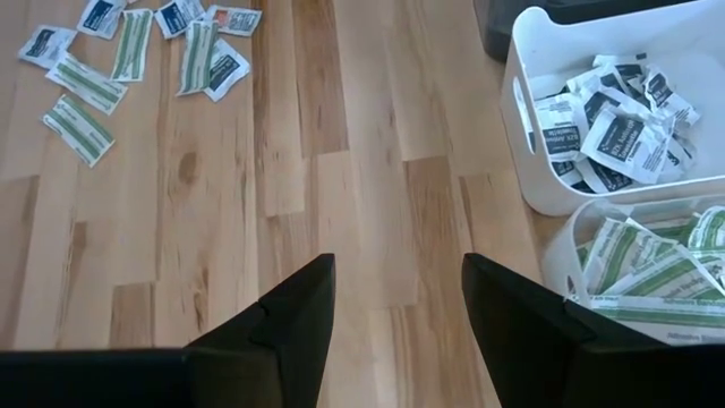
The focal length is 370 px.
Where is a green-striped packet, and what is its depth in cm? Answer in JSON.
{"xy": [86, 136], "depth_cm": 35.9}
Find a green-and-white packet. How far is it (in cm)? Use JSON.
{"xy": [681, 322], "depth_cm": 21.6}
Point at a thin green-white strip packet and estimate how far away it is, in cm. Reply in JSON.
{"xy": [129, 67], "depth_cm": 37.6}
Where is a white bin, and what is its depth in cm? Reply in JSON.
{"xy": [675, 33], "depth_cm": 28.3}
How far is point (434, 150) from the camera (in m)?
0.31
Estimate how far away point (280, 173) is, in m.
0.33
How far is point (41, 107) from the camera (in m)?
0.38
